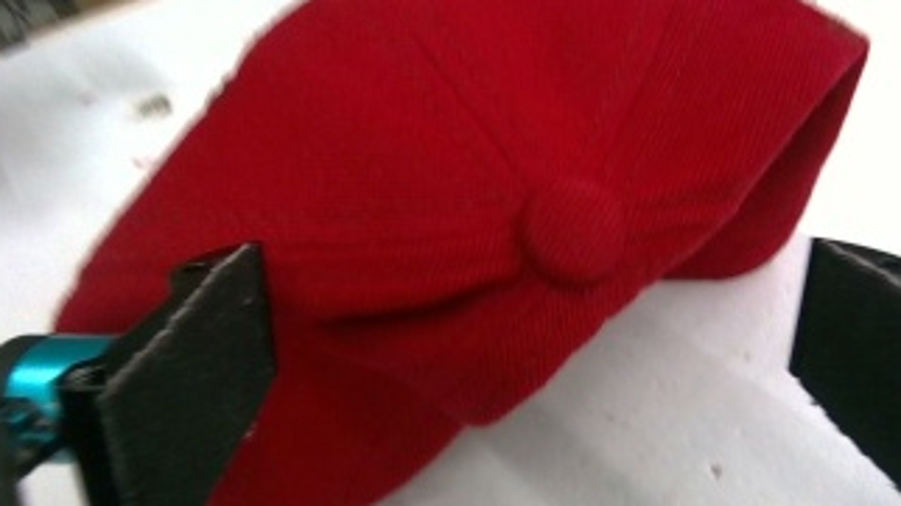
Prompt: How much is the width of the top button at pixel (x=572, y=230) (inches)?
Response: 0.6 in.

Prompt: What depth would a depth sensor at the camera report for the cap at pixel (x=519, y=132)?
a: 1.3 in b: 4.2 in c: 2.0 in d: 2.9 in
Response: b

